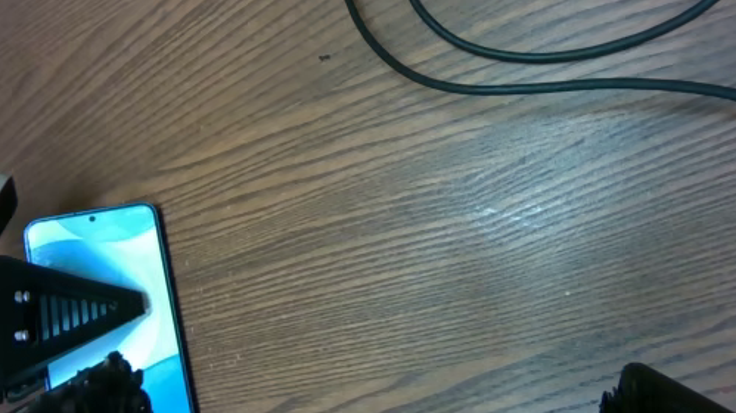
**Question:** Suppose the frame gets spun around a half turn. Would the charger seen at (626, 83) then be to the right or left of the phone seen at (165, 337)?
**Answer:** Left

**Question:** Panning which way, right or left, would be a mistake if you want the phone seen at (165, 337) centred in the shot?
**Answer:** Right

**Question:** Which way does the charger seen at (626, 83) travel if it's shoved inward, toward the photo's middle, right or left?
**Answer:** Left

